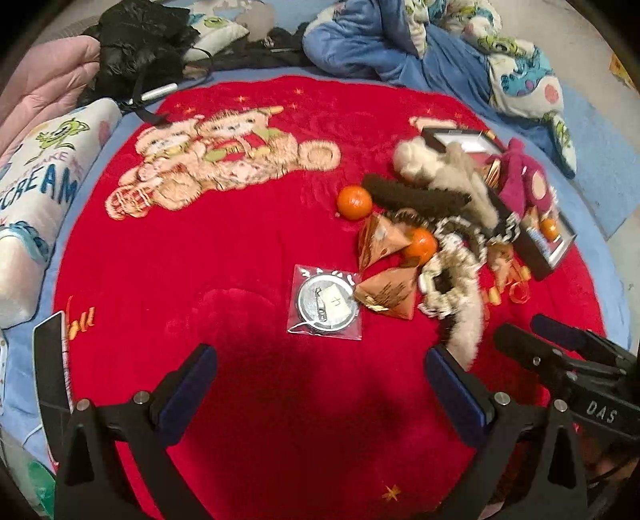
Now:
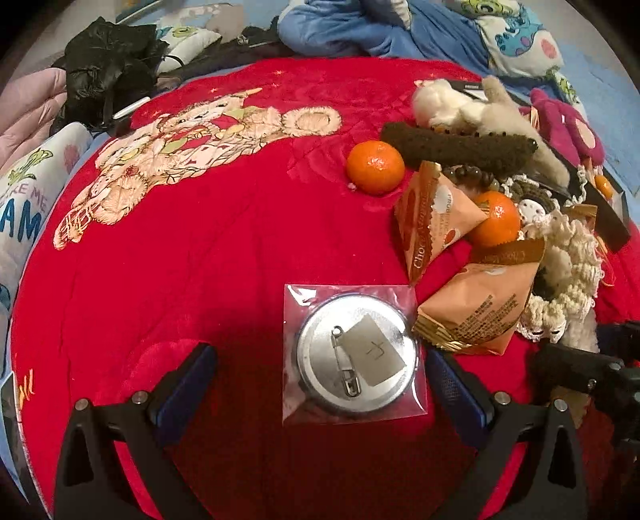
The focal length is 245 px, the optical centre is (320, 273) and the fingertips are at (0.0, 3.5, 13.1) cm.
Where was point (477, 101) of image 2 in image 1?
[440, 158]
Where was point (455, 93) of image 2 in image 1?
[425, 150]
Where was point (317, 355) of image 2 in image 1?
[307, 299]
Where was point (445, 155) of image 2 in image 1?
[399, 201]
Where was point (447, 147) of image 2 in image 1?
[401, 196]
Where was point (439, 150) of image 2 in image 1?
[396, 197]
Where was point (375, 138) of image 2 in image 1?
[359, 180]
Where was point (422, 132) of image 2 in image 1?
[389, 182]
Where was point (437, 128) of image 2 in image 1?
[405, 175]
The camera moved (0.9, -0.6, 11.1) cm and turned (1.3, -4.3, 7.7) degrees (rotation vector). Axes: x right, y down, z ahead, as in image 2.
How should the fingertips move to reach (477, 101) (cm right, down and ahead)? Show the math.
In image 1: (440, 158)
Lens distortion: too large to triangulate
Depth by eye ≈ 14.6 cm
Right of the camera ≈ 14.2 cm
Down from the camera ≈ -15.6 cm
Offset = (right, down, depth) − fingertips = (14.2, -15.6, 14.6) − (0.0, 3.5, 13.1) = (14.2, -19.1, 1.5) cm
Between the fingers? no
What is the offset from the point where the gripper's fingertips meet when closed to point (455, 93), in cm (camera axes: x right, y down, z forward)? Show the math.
In image 1: (425, 150)
Lens distortion: too large to triangulate
Depth by eye ≈ 15.6 cm
Right of the camera ≈ 12.6 cm
Down from the camera ≈ -16.8 cm
Offset = (right, down, depth) − fingertips = (12.6, -16.8, 15.6) − (0.0, 3.5, 13.1) = (12.6, -20.3, 2.5) cm
Between the fingers? no
